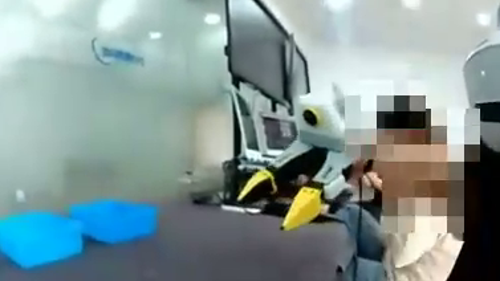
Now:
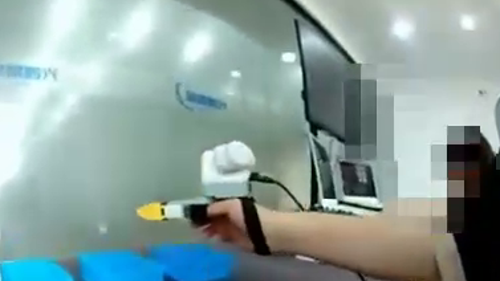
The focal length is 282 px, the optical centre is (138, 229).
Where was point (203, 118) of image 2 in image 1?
[121, 74]
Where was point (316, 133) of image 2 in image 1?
[238, 85]
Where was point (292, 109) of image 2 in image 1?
[214, 63]
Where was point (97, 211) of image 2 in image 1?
[10, 174]
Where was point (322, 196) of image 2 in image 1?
[246, 148]
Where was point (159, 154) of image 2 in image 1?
[73, 110]
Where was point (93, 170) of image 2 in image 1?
[4, 131]
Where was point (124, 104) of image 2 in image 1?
[36, 60]
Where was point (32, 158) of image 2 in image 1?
out of view
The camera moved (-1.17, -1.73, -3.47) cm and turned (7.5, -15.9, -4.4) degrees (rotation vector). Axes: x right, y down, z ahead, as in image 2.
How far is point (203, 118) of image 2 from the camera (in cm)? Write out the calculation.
In image 1: (121, 74)
Lens distortion: too large to triangulate
Depth by eye ≈ 93.9 cm
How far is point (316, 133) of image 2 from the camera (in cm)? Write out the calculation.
In image 1: (238, 85)
Lens distortion: too large to triangulate
Depth by eye ≈ 79.8 cm
